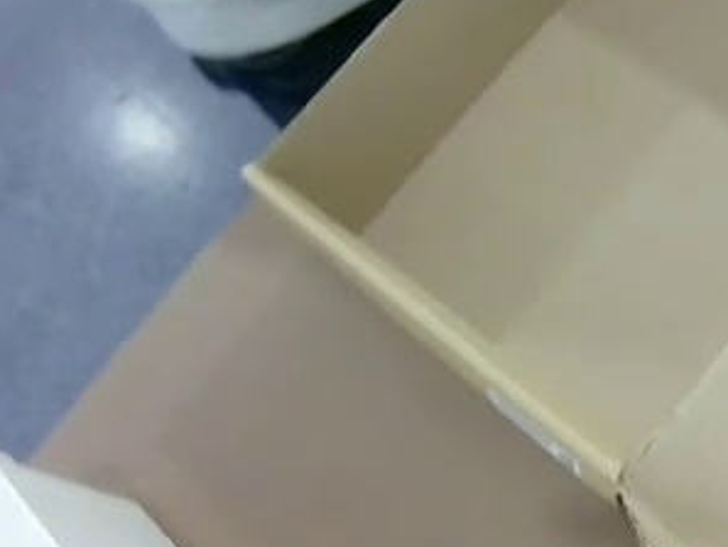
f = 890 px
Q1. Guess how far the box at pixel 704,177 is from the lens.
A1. 449 mm

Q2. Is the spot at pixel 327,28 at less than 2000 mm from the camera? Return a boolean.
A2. true

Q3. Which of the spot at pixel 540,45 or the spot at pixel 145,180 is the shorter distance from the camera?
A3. the spot at pixel 540,45

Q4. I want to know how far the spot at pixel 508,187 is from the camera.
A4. 482 mm

